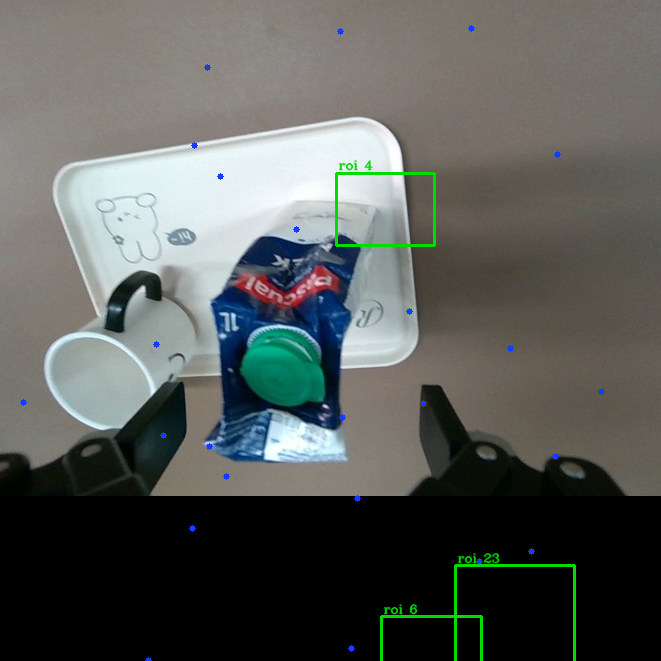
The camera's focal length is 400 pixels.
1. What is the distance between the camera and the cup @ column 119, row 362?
around 36.5 centimeters
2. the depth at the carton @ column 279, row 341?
around 15.5 centimeters
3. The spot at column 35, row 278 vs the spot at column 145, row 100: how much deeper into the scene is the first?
around 6.9 centimeters
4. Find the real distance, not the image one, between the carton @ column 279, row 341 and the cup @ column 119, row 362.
around 28.3 centimeters
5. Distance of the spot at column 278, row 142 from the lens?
around 32.1 centimeters
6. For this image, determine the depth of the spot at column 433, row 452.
around 12.8 centimeters
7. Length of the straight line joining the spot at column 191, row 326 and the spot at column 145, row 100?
around 20.4 centimeters
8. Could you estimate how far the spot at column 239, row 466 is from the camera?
around 44.3 centimeters
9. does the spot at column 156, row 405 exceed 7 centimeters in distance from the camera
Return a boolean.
true
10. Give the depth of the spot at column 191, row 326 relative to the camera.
around 38.1 centimeters
